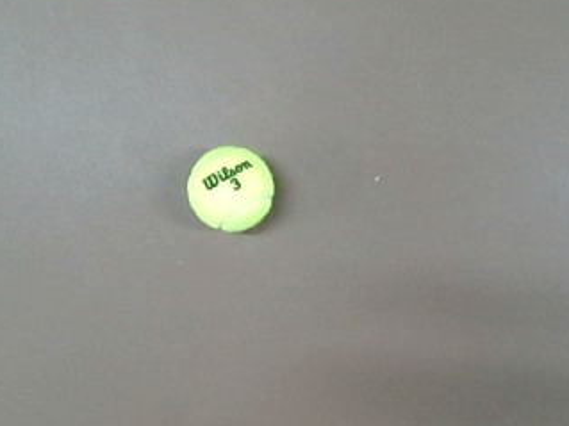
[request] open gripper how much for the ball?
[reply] 6.7 cm
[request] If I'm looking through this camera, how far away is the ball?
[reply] 53.1 cm
